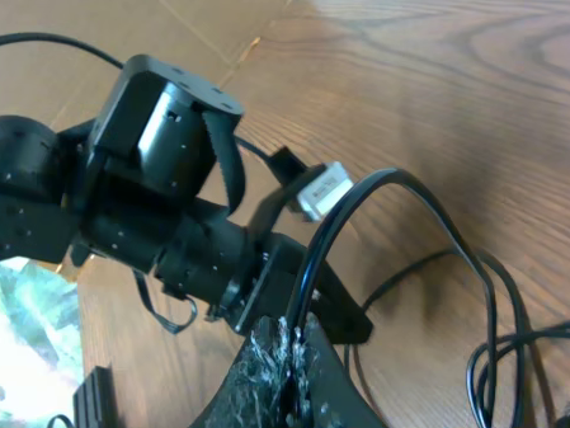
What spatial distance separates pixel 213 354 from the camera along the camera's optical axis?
0.48 m

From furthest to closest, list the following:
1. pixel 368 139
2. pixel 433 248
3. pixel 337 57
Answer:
pixel 337 57 → pixel 368 139 → pixel 433 248

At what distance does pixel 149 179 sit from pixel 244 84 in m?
0.63

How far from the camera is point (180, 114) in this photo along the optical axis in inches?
8.47

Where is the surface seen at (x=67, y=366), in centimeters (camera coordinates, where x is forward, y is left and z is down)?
(102.2, 54.5, 38.2)

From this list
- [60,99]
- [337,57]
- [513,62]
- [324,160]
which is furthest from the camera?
[60,99]

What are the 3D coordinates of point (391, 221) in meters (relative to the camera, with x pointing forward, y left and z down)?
(0.402, -0.103, 0.007)

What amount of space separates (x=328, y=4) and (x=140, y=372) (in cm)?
68.3

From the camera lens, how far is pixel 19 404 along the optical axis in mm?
1007

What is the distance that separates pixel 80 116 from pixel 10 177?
68.5 centimetres

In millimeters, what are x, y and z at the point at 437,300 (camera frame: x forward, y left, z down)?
(331, -121, 69)

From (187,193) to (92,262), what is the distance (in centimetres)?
75.7

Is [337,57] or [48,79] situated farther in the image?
[48,79]

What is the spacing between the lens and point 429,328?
0.33m

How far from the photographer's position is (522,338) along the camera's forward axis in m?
0.28

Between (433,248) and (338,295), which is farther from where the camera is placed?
(433,248)

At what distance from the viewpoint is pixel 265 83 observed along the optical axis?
2.467 feet

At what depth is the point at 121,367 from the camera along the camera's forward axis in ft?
1.98

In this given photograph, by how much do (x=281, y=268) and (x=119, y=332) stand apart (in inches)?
20.13

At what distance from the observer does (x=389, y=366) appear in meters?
0.33

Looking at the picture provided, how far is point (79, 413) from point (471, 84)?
2.152 ft

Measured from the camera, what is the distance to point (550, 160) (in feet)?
1.07

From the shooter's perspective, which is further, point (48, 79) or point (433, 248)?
point (48, 79)
